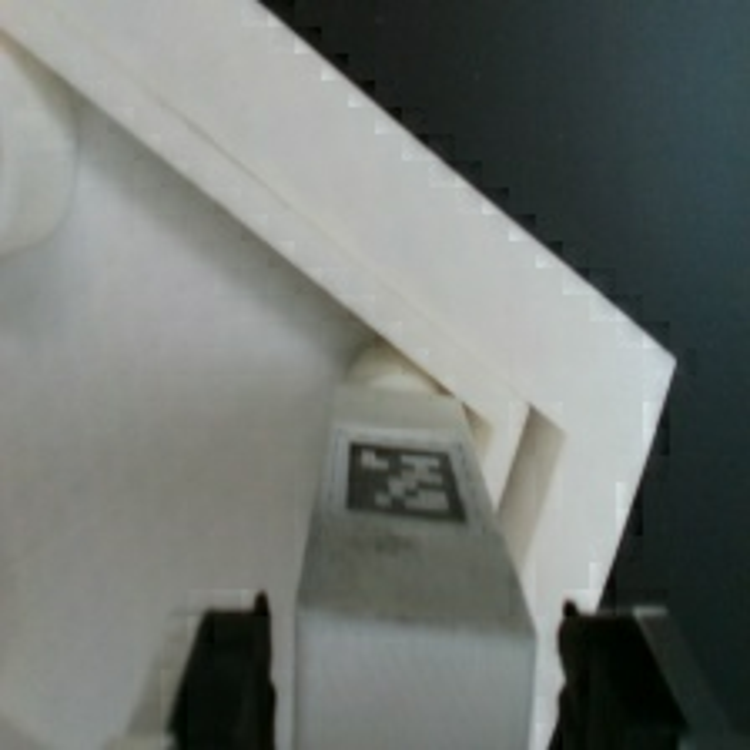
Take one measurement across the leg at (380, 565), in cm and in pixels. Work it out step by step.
True size ≈ 2.7 cm
Edges: (306, 565), (510, 565)
Size in the image = 510 - 306 = 204 px
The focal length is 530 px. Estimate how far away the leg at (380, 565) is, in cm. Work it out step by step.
Depth = focal length * true size / size in the image = 530 * 2.7 / 204 = 7.0 cm
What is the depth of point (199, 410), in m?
0.157
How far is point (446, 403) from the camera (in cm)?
12.6
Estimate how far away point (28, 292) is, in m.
0.152
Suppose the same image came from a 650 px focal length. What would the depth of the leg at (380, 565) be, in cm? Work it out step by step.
Depth = focal length * true size / size in the image = 650 * 2.7 / 204 = 8.6 cm
